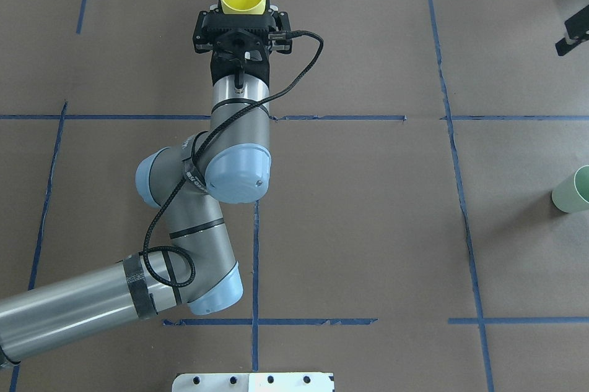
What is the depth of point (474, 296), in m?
0.775
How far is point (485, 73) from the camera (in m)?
0.938
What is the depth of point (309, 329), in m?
0.753
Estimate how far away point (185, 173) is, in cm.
53.7
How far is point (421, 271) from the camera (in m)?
0.790
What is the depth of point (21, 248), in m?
0.796
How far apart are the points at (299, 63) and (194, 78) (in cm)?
23.0
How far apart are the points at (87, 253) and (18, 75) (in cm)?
43.1
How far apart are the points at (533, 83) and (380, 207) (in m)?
0.453
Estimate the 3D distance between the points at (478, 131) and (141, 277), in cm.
72.3
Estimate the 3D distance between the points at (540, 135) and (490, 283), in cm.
33.4
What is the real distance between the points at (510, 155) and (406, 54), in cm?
30.2
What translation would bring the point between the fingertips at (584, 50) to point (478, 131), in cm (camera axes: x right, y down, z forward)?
-3.5, 9.8, 25.1
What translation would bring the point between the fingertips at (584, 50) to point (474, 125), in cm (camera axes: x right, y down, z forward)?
-4.1, 8.5, 25.6
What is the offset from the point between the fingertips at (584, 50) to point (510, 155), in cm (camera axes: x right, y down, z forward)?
2.0, 14.8, 23.1
